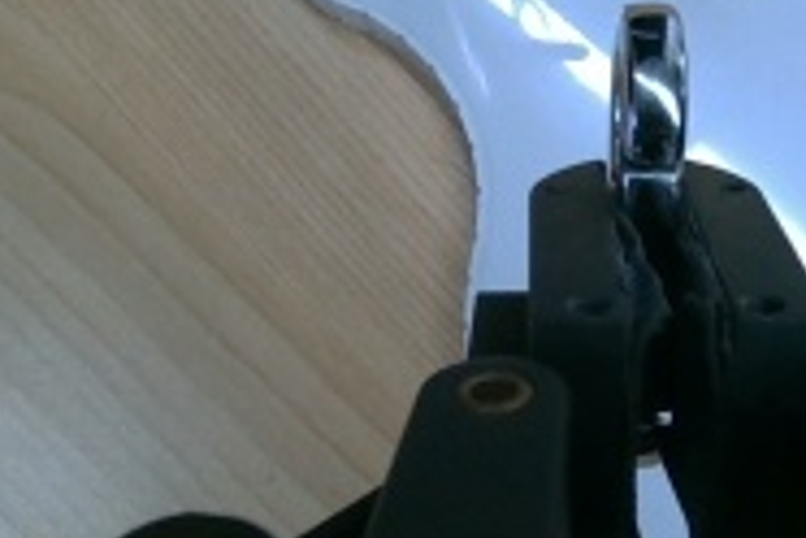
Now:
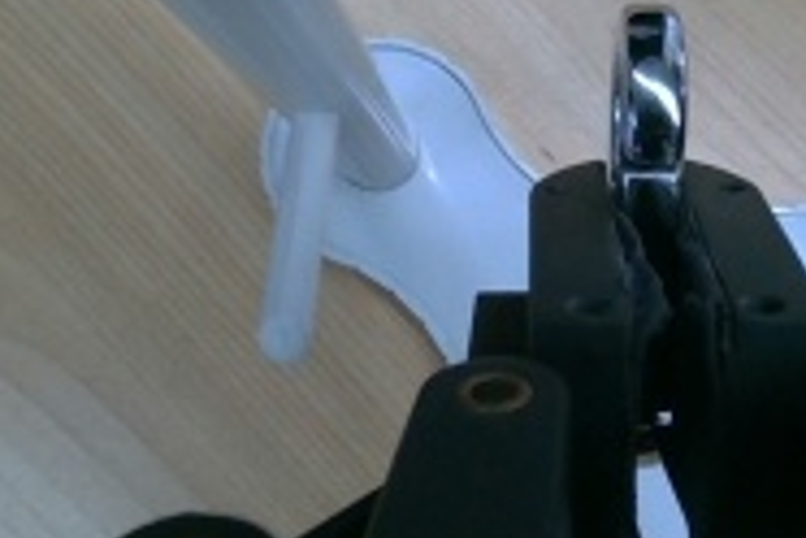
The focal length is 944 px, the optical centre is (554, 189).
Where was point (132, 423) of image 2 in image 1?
[129, 176]
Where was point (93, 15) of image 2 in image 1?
out of view
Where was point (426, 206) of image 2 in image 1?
out of view
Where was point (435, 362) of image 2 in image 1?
[443, 121]
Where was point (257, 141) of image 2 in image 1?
out of view
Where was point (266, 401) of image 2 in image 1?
[268, 157]
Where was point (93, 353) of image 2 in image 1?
[90, 106]
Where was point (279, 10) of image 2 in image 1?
out of view
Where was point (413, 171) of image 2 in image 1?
out of view
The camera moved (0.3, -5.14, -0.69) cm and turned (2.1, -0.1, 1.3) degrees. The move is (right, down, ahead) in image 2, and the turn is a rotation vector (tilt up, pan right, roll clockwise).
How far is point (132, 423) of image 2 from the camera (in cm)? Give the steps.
In image 1: (129, 176)
Lens distortion: small
With the camera's turn undone = (129, 176) rotated by (-2.1, 0.1, -1.3) degrees = (131, 220)
Parallax in y = 220 - 423 = -203 px
Pixels from centre = 220 - 189 = 31 px
Depth = (focal length * move down - pixels from centre * move ahead) / parallax = (944 * (-5.14) - 31 * (-0.69)) / (-203) = (-4852.16 - (-21.39)) / (-203) = -4830.77 / (-203) = 23.8 cm
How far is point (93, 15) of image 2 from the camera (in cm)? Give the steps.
In image 1: out of view, so can't triangulate
Depth by eye: about 25.6 cm
